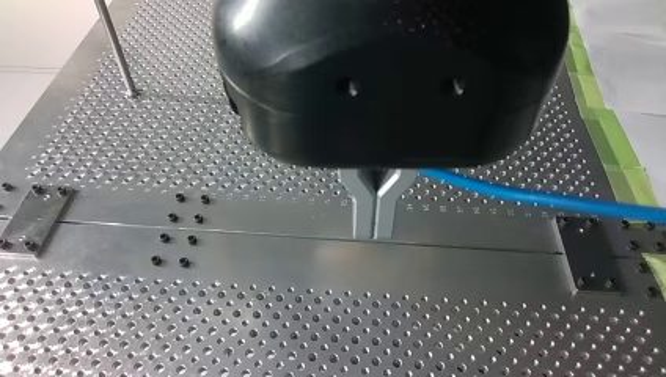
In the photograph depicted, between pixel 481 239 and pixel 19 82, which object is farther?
pixel 19 82

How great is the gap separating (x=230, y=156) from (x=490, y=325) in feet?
1.24

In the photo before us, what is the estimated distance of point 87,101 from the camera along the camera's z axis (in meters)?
0.69

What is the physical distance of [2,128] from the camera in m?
1.64

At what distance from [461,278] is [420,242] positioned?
6.1 cm

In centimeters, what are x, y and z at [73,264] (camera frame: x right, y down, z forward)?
(-28.4, 6.6, 51.3)

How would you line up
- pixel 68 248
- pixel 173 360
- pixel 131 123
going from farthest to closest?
1. pixel 131 123
2. pixel 68 248
3. pixel 173 360

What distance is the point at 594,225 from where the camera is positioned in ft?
1.83

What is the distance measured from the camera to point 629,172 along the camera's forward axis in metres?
0.62

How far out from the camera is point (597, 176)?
616 mm

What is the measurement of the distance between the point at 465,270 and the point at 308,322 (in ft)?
0.59

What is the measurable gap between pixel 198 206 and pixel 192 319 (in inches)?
5.82

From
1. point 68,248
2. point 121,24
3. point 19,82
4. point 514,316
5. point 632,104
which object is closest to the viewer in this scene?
point 514,316

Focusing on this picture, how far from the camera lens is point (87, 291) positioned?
0.49m

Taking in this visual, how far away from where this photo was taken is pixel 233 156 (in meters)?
0.63

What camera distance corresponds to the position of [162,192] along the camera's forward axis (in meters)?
0.58

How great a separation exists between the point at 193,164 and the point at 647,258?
1.800 feet

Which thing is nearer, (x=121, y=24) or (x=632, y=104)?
(x=632, y=104)

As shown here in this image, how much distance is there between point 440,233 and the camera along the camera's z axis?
0.55 m

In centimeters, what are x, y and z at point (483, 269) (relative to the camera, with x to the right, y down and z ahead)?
(15.8, 7.2, 52.1)

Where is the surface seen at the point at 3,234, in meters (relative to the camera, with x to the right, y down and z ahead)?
(-0.370, 0.035, 0.529)

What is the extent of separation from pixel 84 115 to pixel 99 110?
2.1 centimetres

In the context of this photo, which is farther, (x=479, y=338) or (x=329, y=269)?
(x=329, y=269)
